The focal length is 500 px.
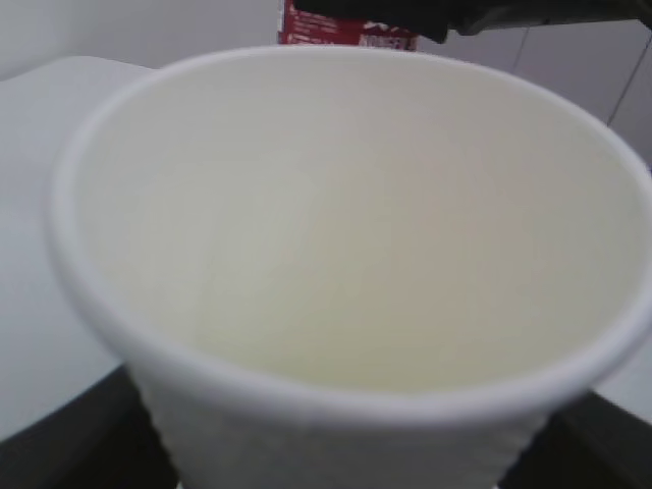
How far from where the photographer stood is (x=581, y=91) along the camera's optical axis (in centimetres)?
160.8

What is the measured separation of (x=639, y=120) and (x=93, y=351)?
178.7 centimetres

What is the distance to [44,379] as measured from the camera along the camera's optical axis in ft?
0.743

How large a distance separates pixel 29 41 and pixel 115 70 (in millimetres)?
114

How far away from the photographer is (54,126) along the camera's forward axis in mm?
447

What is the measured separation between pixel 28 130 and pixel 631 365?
48.3cm

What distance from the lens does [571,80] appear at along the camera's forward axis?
1603 millimetres

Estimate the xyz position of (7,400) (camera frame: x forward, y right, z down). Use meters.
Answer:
(0.215, -0.136, 0.074)

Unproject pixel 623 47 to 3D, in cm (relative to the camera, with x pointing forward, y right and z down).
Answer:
(150.7, 88.8, -53.9)

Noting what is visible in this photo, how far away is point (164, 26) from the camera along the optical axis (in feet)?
2.766

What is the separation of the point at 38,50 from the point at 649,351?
69.0 centimetres

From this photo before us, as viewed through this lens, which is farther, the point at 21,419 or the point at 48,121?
the point at 48,121

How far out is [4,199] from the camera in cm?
34.0

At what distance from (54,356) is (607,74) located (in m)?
1.737

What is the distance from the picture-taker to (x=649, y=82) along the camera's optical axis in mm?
1530

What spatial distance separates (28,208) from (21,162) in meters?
0.073

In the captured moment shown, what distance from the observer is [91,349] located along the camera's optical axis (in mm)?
244

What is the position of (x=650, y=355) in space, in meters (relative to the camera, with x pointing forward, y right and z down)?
(0.310, 0.199, 0.078)

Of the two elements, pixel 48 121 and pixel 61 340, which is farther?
pixel 48 121

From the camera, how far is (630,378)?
0.952ft
